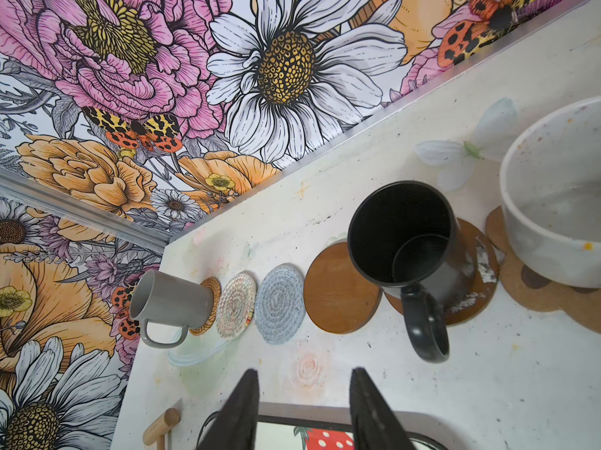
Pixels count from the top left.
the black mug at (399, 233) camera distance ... 10.2 inches
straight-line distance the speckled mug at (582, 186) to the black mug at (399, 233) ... 5.4 inches
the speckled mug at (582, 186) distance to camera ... 7.7 inches
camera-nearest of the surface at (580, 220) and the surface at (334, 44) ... The surface at (580, 220)
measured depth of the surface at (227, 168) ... 21.8 inches
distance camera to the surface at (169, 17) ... 13.1 inches
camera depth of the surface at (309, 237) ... 15.6 inches
